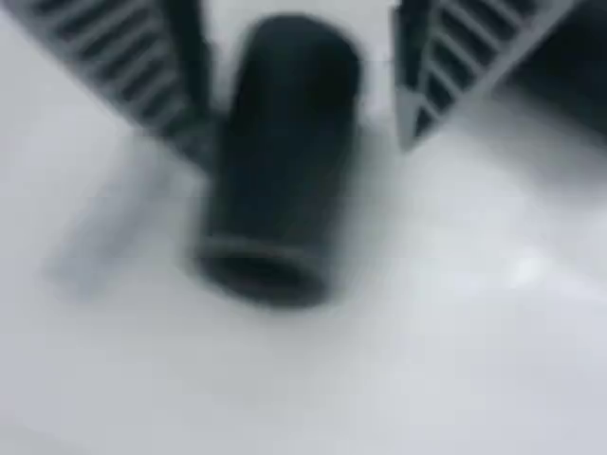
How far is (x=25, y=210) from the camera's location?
0.413ft

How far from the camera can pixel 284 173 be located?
0.290 ft

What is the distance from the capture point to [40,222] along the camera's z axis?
0.418 feet

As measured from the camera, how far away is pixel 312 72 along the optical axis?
0.289 feet

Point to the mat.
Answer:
(474,361)

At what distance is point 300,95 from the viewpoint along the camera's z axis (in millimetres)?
88

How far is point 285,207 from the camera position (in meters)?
0.089

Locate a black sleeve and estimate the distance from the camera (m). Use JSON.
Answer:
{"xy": [279, 161], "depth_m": 0.089}

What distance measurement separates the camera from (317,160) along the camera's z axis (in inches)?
3.44
